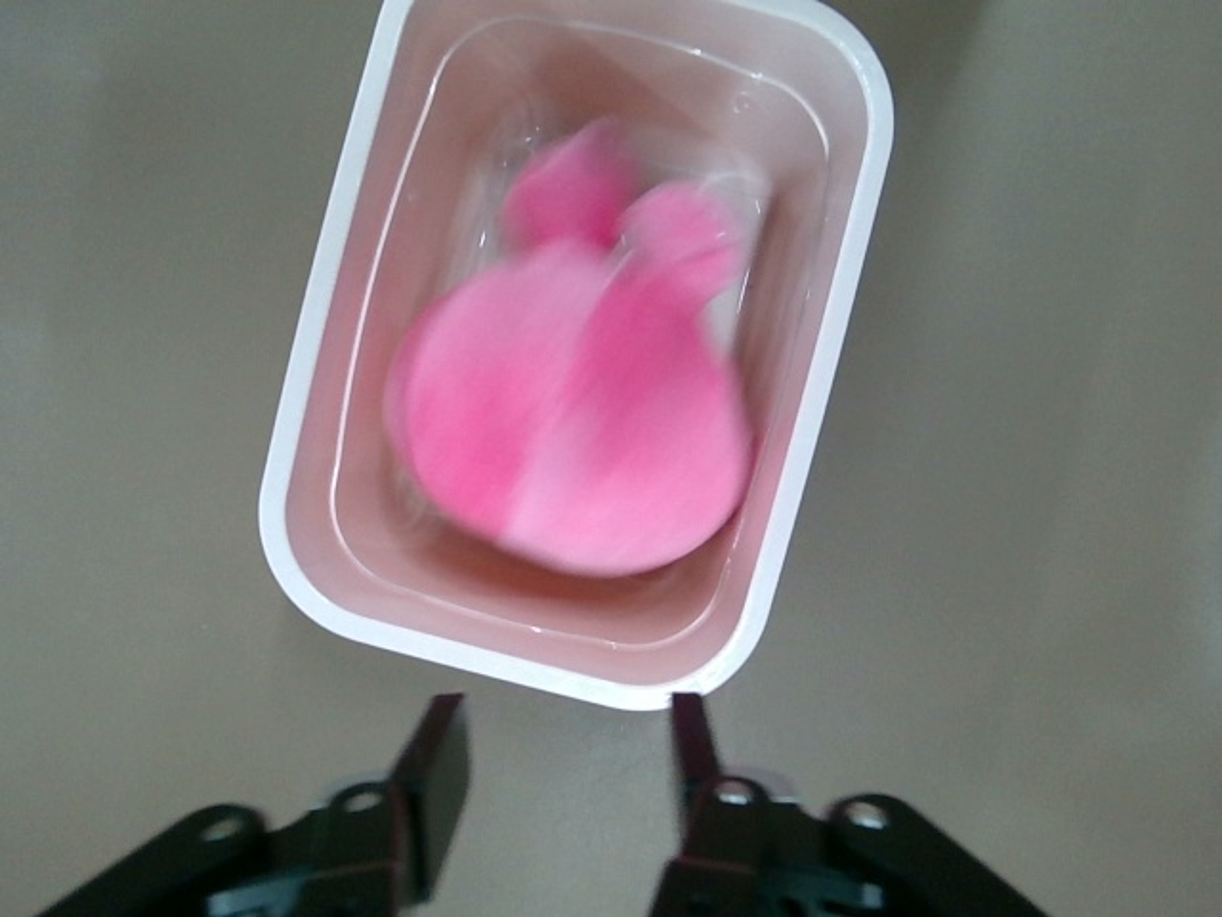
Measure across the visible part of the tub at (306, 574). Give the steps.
True span ≈ 23.3 cm
Opposite edges: (315, 252), (831, 384)
Span in pixels = sqrt((831 - 315)^2 + (384 - 252)^2) = 533 px
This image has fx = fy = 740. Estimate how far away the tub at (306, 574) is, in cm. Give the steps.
Distance = focal length * true span / span in pixels = 740 * 23.3 / 533 = 32.3 cm
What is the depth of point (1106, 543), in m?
0.472
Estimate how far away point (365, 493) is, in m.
0.409
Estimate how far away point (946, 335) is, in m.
0.469
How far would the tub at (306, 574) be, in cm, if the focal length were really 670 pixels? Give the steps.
Distance = focal length * true span / span in pixels = 670 * 23.3 / 533 = 29.3 cm
